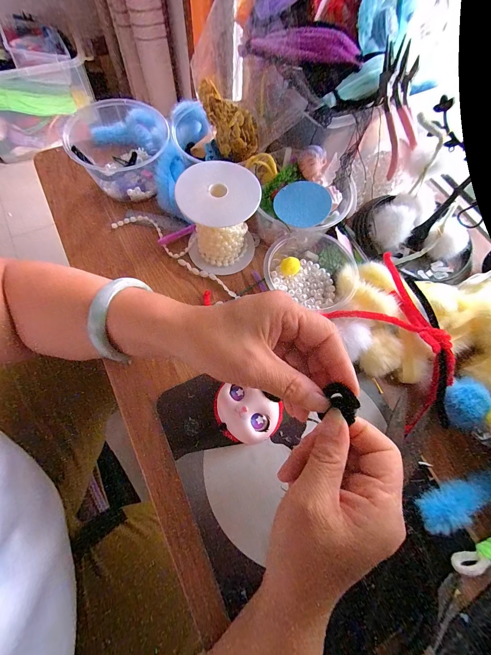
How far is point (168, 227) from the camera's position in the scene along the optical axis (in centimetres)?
33.6

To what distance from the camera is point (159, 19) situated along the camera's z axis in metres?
0.944

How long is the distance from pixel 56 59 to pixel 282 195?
1.310 metres

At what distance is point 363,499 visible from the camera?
0.152 meters

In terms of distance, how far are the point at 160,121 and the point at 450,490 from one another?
1.672 ft

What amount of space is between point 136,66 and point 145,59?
2.86 inches

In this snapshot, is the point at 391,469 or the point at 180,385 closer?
the point at 391,469

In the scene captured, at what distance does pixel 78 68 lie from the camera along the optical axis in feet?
3.365

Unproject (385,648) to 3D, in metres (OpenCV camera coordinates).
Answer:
(0.104, 0.238, 0.201)

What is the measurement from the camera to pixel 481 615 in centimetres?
21.5

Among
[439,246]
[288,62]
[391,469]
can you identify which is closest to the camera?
[391,469]

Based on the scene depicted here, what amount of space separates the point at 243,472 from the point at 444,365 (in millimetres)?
220

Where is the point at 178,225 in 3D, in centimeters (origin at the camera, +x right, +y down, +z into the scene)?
(-8.2, -12.6, 33.6)

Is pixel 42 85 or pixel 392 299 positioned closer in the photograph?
pixel 392 299

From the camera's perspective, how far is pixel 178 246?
32.5 cm

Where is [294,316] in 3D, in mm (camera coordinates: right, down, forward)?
(31, -7, 172)

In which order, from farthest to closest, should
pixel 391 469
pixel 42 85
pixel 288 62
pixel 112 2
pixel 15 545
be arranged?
pixel 42 85 > pixel 112 2 > pixel 288 62 > pixel 15 545 > pixel 391 469

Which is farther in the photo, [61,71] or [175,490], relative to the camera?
[61,71]

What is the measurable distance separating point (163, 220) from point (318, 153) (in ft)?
0.639

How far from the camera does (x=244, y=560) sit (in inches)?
8.67

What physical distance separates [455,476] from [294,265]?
25.1cm

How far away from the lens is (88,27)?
1180 mm

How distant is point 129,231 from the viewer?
33.7 centimetres
